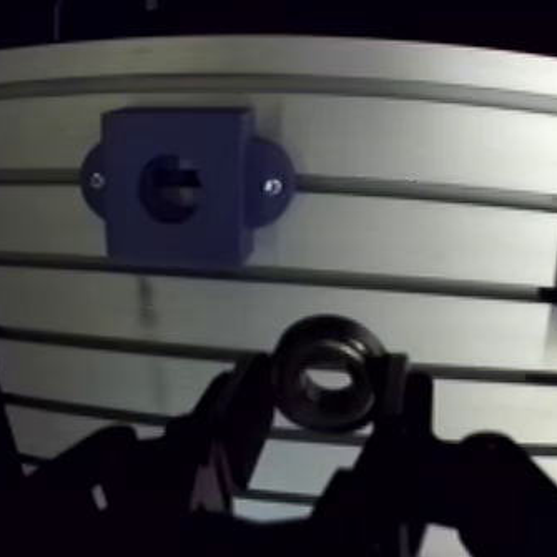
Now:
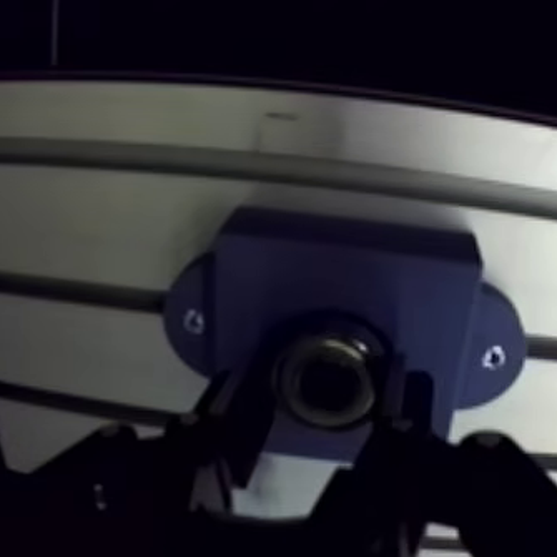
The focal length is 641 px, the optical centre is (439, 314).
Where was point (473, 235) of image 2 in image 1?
[251, 107]
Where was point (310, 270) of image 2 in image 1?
[150, 129]
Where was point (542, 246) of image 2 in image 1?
[301, 112]
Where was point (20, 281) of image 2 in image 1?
[1, 178]
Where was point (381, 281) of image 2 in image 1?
[189, 131]
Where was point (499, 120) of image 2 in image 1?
[263, 35]
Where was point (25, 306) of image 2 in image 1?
[3, 192]
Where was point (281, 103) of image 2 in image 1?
[143, 44]
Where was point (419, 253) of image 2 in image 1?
[210, 113]
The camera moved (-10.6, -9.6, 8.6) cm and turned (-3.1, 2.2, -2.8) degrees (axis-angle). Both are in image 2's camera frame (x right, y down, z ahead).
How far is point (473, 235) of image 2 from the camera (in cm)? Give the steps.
Same point in image 1: (251, 107)
Lens distortion: too large to triangulate
Estimated depth ≈ 19.4 cm
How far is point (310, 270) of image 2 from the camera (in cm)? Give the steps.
Same point in image 1: (150, 129)
Lens distortion: too large to triangulate
Estimated depth ≈ 17.4 cm
